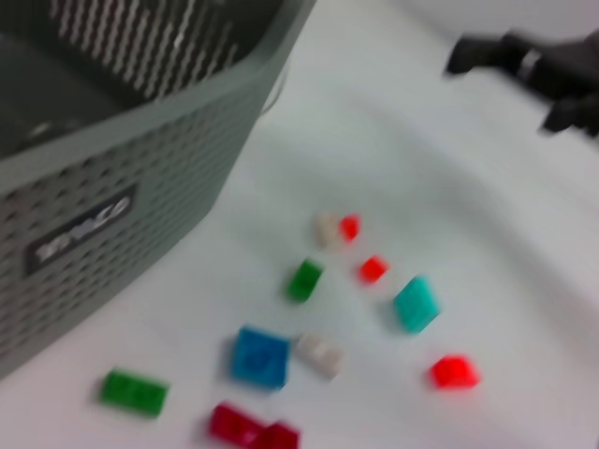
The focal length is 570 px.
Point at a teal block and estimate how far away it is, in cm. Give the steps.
Pixel: (416, 303)
Endpoints: (398, 323), (431, 290)
Span in pixels = √((431 - 398)² + (323 - 290)²) = 47 px
Real span ≈ 3.6 cm
Distance = focal length × real span / span in pixels = 570 × 3.6 / 47 = 43.7 cm
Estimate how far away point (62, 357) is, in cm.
30.0
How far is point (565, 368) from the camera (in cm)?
46.2
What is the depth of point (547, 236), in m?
0.598
